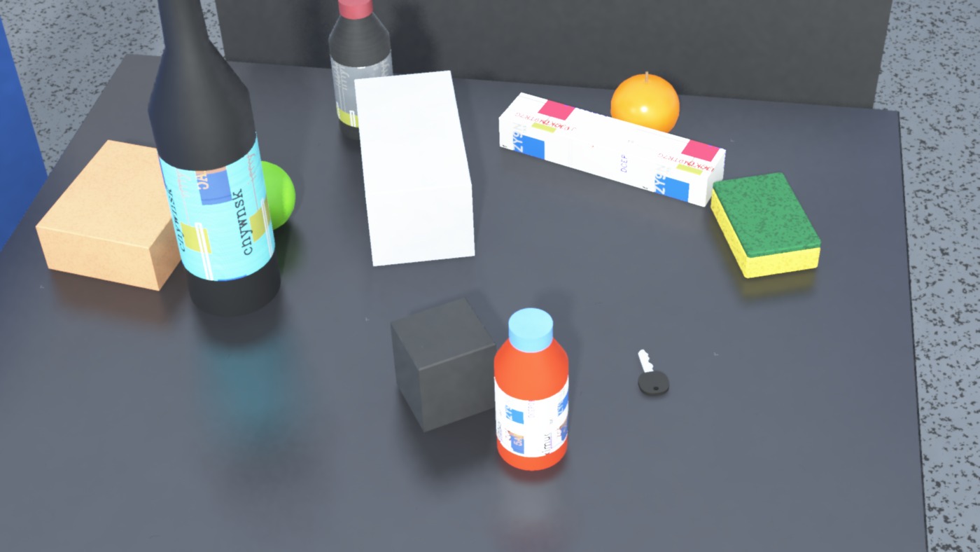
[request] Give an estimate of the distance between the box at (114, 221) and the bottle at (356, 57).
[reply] Looks like 0.26 m.
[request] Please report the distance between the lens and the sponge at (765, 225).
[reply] I'd say 1.20 m.
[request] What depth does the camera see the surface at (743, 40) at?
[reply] It's roughly 1.65 m from the lens.
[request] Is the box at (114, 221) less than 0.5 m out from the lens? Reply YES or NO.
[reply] NO
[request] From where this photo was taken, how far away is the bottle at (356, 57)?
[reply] It's 1.28 m away.
